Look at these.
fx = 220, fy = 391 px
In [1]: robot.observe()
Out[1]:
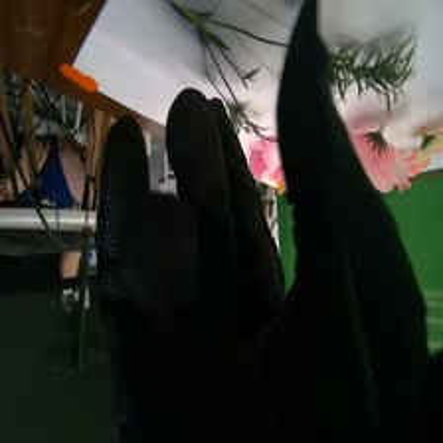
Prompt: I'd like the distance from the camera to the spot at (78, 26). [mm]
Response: 112 mm

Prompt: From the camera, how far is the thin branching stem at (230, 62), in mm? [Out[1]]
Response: 133 mm

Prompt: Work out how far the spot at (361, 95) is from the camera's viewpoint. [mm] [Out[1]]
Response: 166 mm

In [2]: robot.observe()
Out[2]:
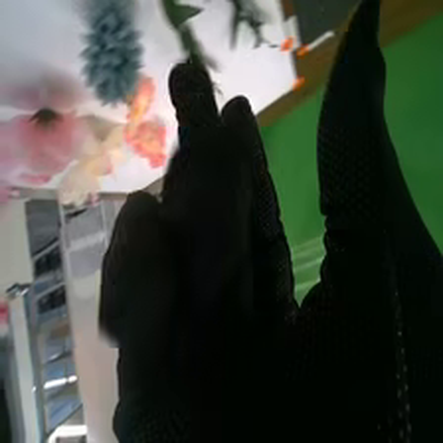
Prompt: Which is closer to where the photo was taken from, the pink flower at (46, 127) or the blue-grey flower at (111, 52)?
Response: the blue-grey flower

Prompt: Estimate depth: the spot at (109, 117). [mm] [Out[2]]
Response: 213 mm

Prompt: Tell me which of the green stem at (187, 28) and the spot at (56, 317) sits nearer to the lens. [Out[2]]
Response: the green stem at (187, 28)

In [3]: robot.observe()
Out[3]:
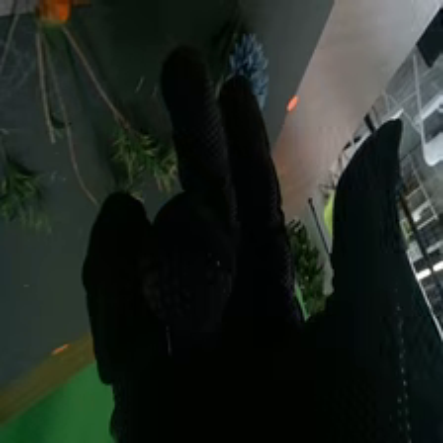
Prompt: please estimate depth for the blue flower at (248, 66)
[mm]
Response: 165 mm

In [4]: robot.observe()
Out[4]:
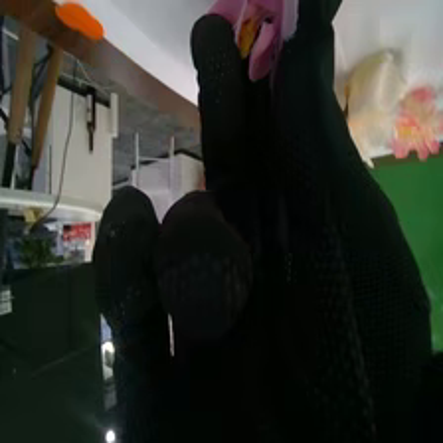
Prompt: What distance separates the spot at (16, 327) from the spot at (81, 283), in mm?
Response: 184 mm

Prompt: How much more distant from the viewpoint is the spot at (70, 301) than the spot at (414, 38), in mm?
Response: 557 mm

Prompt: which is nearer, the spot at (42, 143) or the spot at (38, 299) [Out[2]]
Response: the spot at (42, 143)

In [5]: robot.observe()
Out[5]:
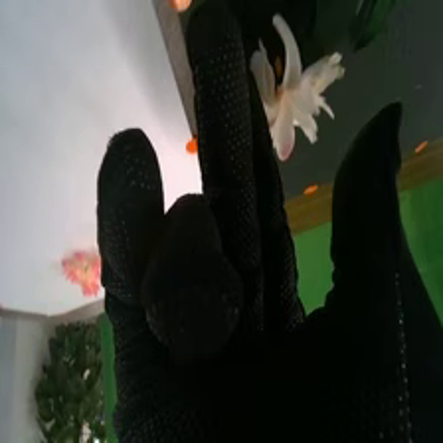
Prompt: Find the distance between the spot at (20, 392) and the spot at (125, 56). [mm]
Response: 3112 mm

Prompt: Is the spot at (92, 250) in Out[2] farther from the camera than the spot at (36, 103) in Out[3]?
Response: yes

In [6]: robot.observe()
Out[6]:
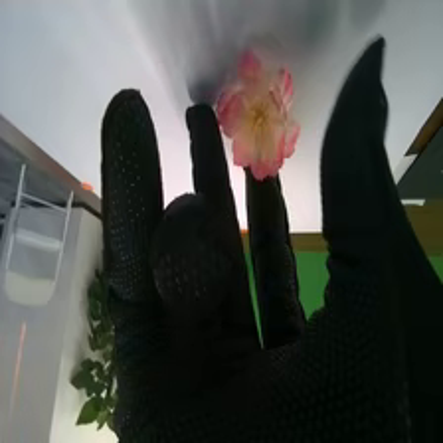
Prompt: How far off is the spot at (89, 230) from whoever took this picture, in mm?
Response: 2670 mm

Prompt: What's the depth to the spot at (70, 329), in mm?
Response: 2465 mm

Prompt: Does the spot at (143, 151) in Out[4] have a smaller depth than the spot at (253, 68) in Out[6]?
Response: no

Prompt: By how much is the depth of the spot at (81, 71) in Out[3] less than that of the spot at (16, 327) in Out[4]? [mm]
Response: 430 mm

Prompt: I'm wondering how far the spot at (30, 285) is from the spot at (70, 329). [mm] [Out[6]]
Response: 462 mm

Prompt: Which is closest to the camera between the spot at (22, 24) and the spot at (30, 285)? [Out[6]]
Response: the spot at (22, 24)

